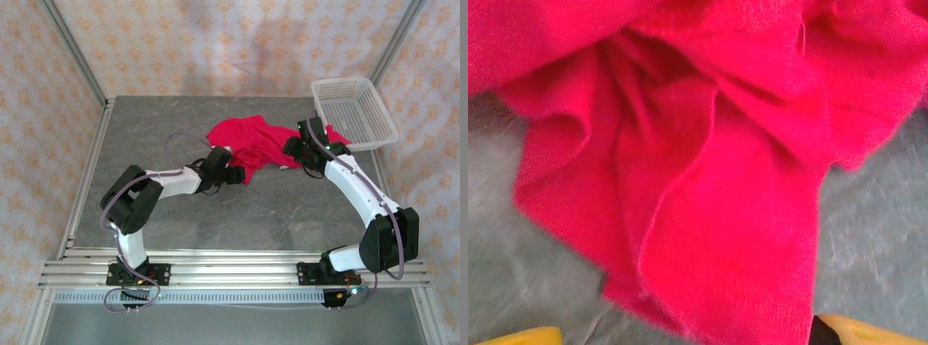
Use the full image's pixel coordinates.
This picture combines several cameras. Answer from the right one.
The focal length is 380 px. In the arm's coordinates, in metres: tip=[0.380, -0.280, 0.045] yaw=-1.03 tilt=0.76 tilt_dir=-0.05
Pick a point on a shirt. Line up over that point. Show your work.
Shirt: pixel (714, 243)
Where the gripper would land: (651, 321)
Offset right in the image ≈ 0.018 m
Offset up in the image ≈ 0.023 m
Image right, in the arm's axes = (cos(yaw), sin(yaw)) = (cos(-1.03), sin(-1.03)) = (0.515, -0.857)
Image up, in the arm's axes = (-sin(yaw), cos(yaw)) = (0.857, 0.515)
Move = offset right · image right + offset up · image up = 0.018 · (0.515, -0.857) + 0.023 · (0.857, 0.515) = (0.029, -0.004) m
New position = tip + move = (0.380, -0.280) + (0.029, -0.004) = (0.409, -0.284) m
Length of the move = √(0.029² + (-0.004)²) = 0.029 m
Lined up before the move (within 0.02 m)? 0.029 ≥ 0.02, so no
